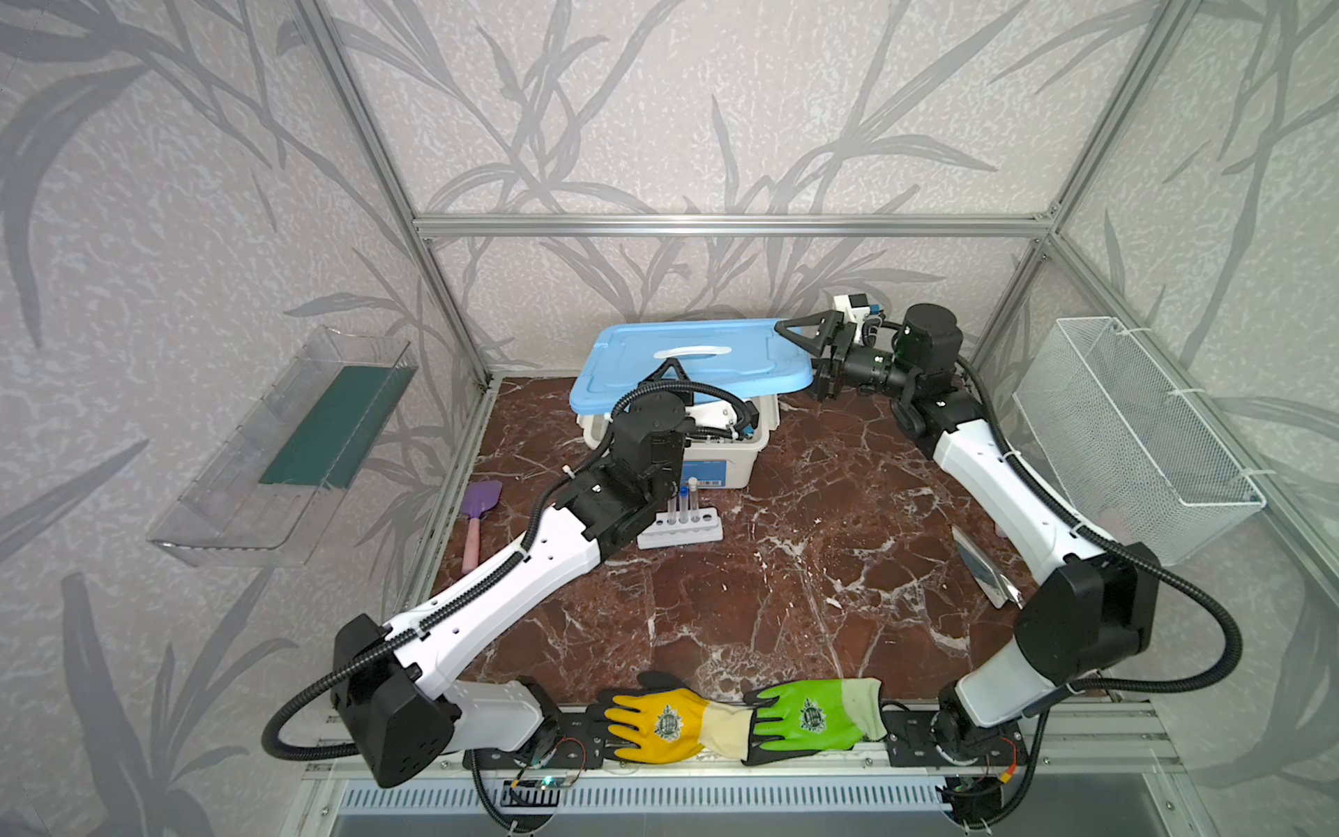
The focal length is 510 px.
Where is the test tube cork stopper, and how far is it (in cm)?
(692, 480), 86.2 cm
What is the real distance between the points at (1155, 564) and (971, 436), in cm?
18.8
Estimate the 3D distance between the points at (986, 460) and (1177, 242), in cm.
53.7
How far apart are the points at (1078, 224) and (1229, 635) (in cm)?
79.9
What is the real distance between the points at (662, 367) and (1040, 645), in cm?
50.8
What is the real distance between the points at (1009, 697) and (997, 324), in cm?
83.7
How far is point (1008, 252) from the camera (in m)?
1.046
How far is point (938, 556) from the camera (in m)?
0.952
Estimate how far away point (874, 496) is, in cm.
103.2
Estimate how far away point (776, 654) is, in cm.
84.1
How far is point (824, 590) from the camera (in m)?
0.909
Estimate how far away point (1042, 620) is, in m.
0.471
